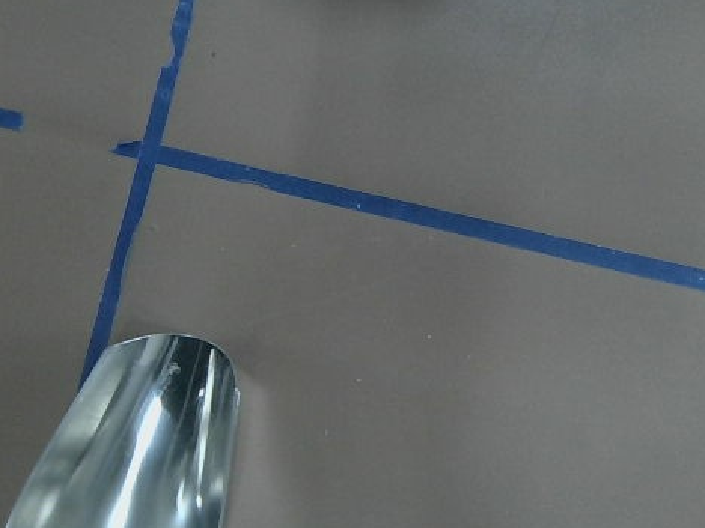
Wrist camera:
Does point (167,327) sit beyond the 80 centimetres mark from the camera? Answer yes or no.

No.

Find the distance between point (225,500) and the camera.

That's 35.6 centimetres.

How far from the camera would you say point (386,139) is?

It's about 34.9 centimetres away.

